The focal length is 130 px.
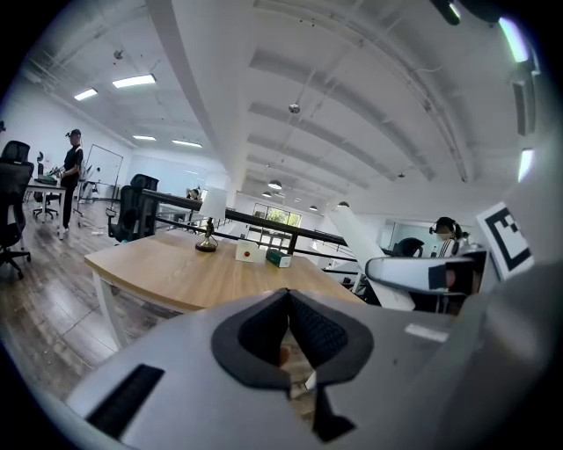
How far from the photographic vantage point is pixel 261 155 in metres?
4.847

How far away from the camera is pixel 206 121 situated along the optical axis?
5.001ft

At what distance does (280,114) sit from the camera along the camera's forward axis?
2.923 m

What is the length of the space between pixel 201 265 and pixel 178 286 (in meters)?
0.196

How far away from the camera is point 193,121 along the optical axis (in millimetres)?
3023

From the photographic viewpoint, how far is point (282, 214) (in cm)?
663.4

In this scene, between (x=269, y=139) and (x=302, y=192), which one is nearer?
(x=269, y=139)

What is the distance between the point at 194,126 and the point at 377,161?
6024 millimetres

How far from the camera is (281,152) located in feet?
14.541

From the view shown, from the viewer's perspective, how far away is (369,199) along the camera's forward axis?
16.930 ft

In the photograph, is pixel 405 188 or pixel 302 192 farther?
pixel 302 192

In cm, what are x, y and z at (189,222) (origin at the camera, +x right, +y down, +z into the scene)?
(-178.1, -4.1, 222.5)

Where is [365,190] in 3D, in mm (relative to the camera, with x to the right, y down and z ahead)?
(3682, -1557, 5301)

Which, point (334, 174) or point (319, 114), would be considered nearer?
point (319, 114)

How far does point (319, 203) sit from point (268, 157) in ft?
11.545

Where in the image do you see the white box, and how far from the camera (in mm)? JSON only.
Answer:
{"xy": [245, 252], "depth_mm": 747}

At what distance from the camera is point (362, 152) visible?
3450mm

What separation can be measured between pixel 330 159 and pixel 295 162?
134.4 centimetres
